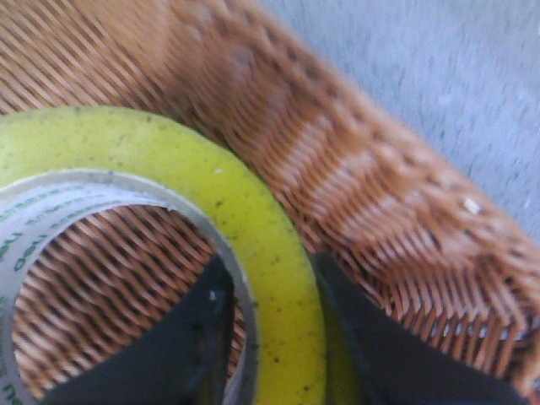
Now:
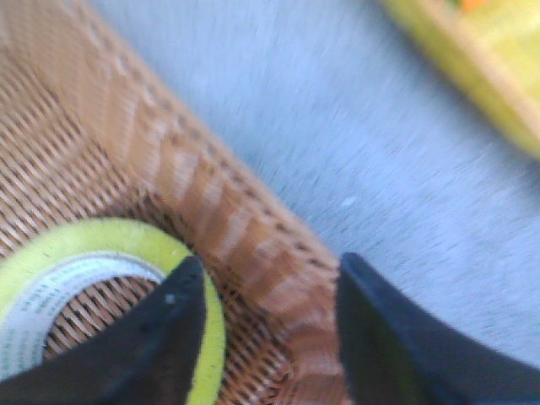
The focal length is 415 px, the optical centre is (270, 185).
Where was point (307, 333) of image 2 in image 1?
[408, 265]
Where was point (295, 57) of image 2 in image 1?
out of view
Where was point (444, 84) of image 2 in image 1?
out of view
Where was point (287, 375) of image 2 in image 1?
[383, 310]
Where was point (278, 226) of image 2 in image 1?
[373, 134]
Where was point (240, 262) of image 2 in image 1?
[318, 184]
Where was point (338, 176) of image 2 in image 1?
[432, 66]
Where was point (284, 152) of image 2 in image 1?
[360, 39]
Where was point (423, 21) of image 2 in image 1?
out of view
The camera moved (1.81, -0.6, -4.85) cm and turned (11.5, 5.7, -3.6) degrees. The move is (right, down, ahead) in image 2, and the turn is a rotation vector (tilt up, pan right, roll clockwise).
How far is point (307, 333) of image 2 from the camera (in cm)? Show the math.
In image 1: (408, 265)
Lens distortion: small
Without the rotation = (408, 265) rotated by (-11.5, -5.7, 3.6) degrees = (362, 360)
Disparity in x = 362 − 307 = 55 px
Pixels from centre = 362 − 270 = 92 px
Depth = (focal length × move right − pixels from centre × move ahead) ÷ disparity = (415 × 1.81 − 92 × (-4.85)) ÷ 55 = (751.15 − (-446.2)) ÷ 55 = 1197.35 ÷ 55 = 21.8 cm
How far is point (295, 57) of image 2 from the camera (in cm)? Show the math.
In image 1: out of view, so can't triangulate
Depth ≈ 30.6 cm
